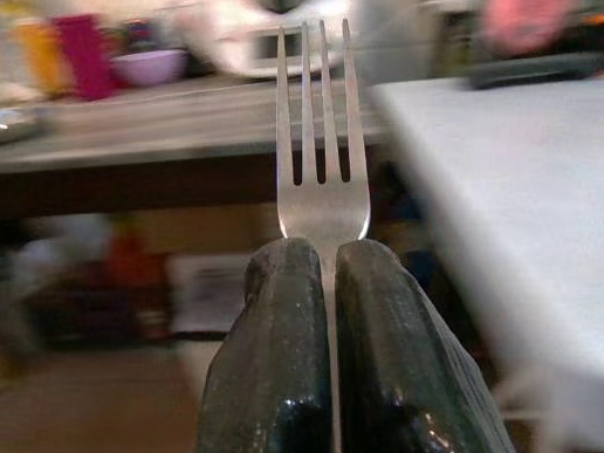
please estimate depth for the steel fork at (325,206)
roughly 12.2 cm
distance from camera to the point at (139,32)?
roughly 111.5 cm
the depth at the point at (540,363)?
roughly 23.5 cm
How much distance lies between the steel fork at (325,206) and the point at (241,25), point to point?
roughly 90.7 cm
